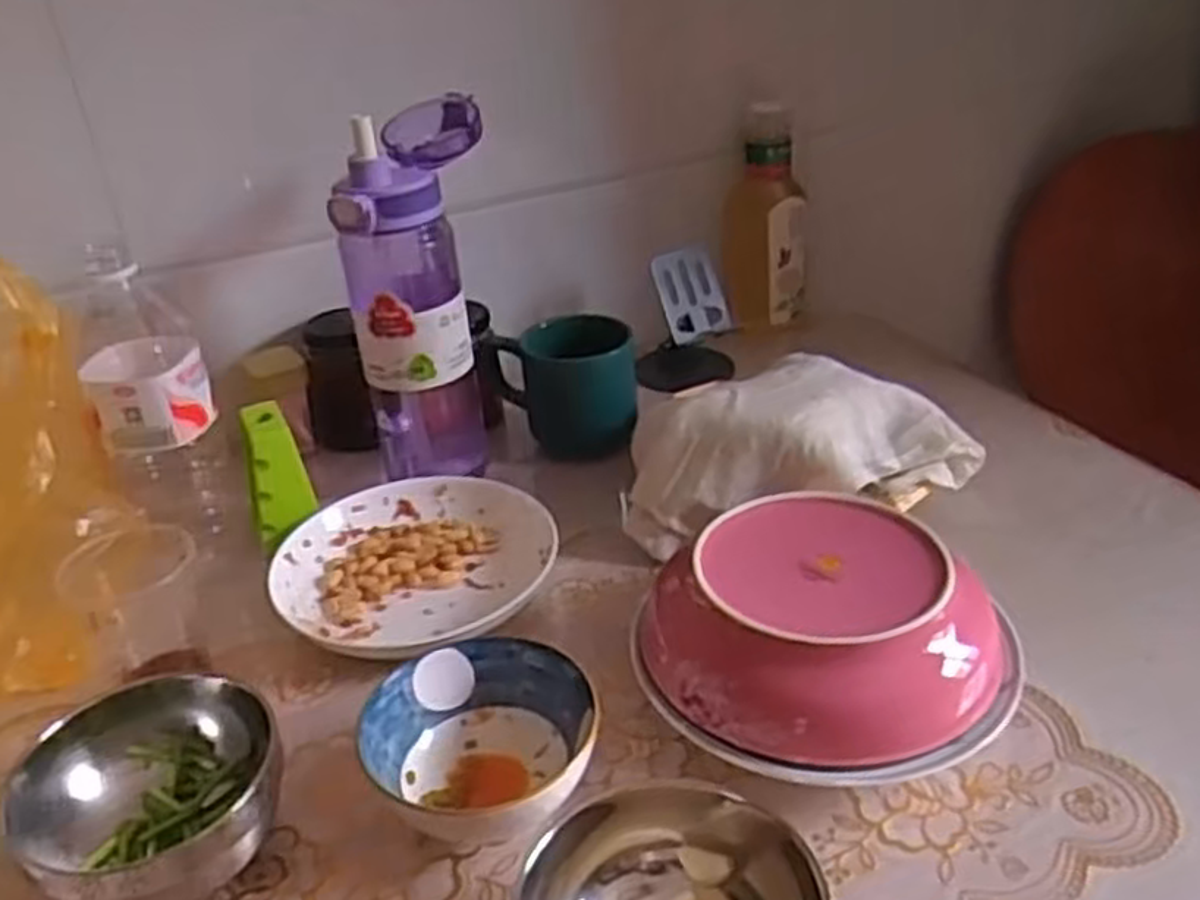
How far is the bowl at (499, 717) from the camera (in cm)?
50.2
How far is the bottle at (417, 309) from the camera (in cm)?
73.2
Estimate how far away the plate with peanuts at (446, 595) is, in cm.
66.0
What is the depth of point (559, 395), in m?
0.756
